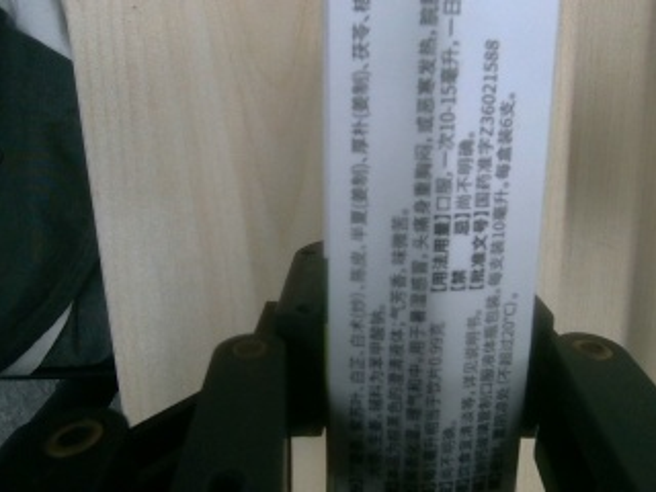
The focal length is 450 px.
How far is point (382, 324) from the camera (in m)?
0.07
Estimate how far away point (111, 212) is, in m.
0.15
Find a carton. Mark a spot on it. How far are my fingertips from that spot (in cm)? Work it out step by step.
Where the fingertips would meet: at (387, 271), depth: about 11.2 cm
Carton: at (431, 154), depth: about 5.9 cm
Forward = object depth - fingertip depth = 5.9 - 11.2 = -5.3 cm
Right of the fingertips: about 0.2 cm
Down from the fingertips: about -1.9 cm
Straight-line distance = sqrt(forward^2 + right^2 + down^2) = sqrt((-5.3)^2 + 0.2^2 + (-1.9)^2) = 5.6 cm
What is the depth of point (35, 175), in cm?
21.0
